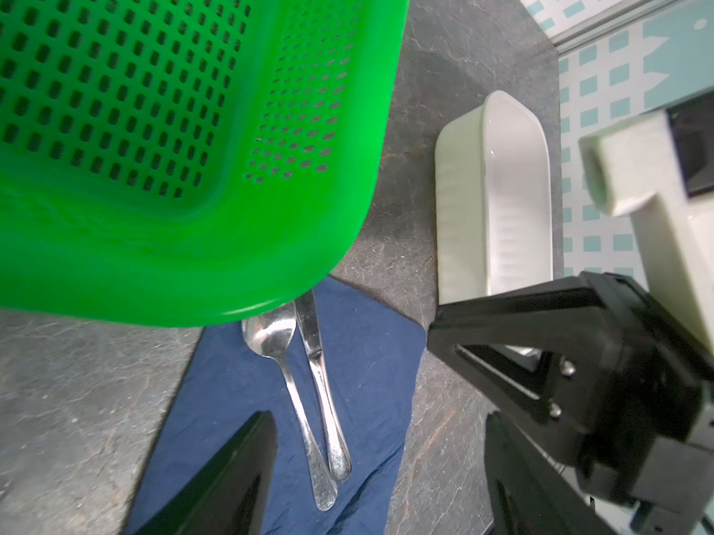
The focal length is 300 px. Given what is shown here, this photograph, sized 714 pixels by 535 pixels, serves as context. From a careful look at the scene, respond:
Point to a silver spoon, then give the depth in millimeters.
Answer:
(271,331), 201 millimeters

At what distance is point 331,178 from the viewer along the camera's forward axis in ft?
0.418

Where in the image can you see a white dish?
(491, 186)

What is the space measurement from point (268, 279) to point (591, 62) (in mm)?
785

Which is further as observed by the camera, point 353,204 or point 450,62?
point 450,62

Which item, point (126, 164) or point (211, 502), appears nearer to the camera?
point (211, 502)

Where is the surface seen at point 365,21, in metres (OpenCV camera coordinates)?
(0.004, -0.108, 0.137)

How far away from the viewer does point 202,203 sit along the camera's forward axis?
6.76 inches

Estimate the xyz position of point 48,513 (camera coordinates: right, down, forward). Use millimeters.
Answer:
(-133, 100, 143)

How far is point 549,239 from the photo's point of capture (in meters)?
0.351

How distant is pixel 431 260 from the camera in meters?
0.308

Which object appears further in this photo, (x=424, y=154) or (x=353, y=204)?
(x=424, y=154)

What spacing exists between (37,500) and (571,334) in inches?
9.25

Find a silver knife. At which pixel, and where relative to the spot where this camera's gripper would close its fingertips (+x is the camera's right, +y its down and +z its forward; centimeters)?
[315, 357], offset (-3.5, 1.3, 12.6)

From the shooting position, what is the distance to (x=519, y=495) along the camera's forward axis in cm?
7.0

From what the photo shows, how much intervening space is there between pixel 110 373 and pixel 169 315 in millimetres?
104

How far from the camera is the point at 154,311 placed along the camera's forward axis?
8.3cm

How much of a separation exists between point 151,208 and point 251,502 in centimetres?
13.6

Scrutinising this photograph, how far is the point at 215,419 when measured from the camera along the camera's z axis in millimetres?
180

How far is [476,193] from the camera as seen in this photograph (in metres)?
0.257
